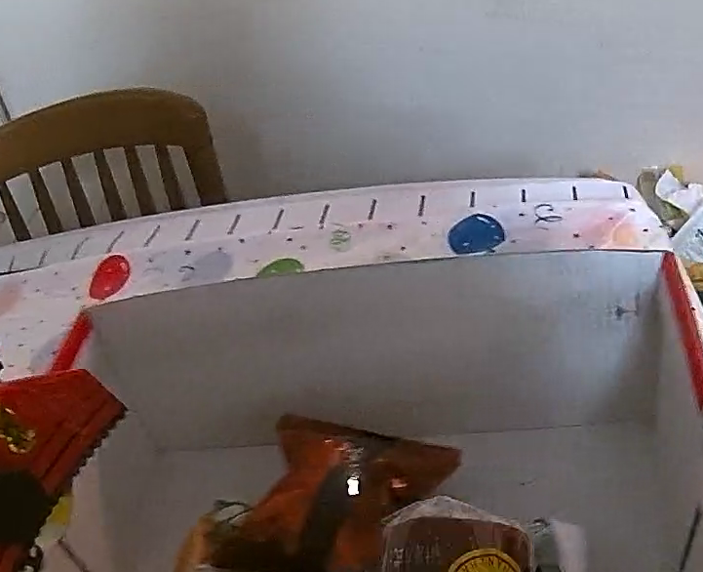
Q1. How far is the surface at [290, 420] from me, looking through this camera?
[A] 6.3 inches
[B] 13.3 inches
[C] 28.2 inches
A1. [B]

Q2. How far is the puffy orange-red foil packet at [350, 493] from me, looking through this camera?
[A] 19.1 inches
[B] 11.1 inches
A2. [B]

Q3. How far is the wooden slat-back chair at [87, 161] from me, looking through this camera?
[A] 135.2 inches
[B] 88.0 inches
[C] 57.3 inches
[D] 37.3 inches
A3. [D]

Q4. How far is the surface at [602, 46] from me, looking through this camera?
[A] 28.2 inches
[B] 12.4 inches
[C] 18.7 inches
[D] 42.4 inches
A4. [D]

